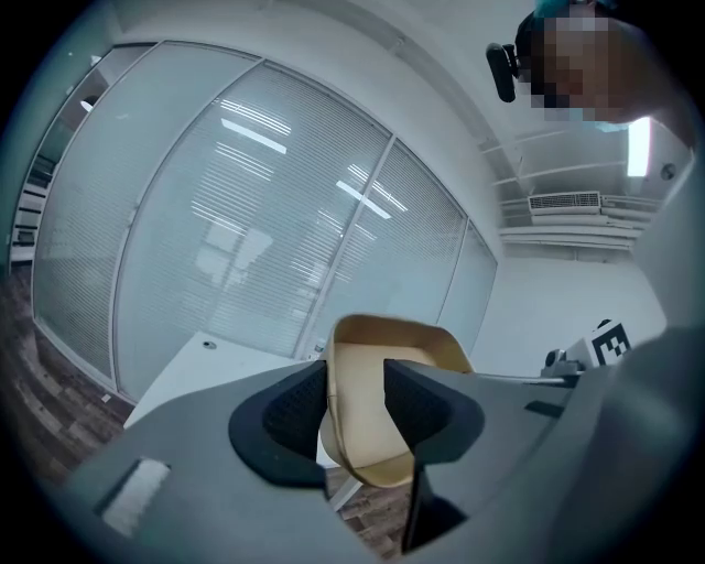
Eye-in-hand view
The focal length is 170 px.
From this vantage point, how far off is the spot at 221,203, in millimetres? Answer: 612
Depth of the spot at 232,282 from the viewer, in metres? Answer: 0.686
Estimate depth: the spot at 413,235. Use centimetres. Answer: 113.5
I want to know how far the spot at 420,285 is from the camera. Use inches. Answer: 47.4
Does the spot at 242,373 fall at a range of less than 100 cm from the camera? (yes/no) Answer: Yes
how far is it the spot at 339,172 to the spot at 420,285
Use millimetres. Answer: 947
